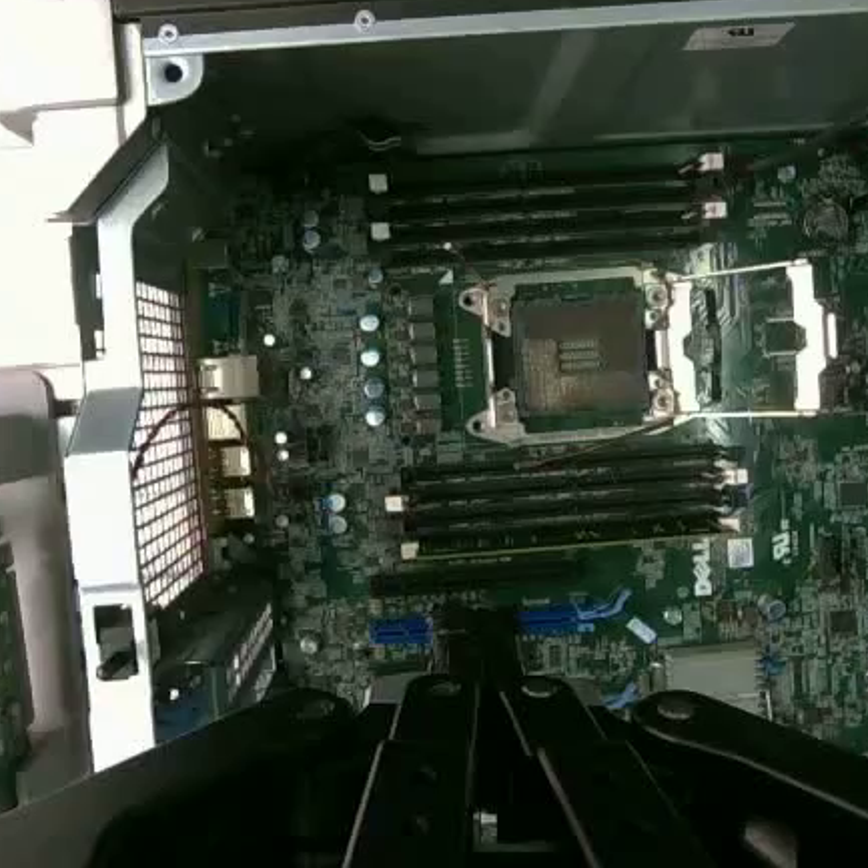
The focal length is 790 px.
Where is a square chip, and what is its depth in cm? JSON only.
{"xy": [578, 337], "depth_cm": 34.8}
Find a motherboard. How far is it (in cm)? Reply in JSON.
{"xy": [574, 391], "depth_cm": 34.8}
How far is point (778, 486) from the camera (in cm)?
35.4
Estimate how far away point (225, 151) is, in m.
0.28
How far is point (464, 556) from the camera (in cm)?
34.1
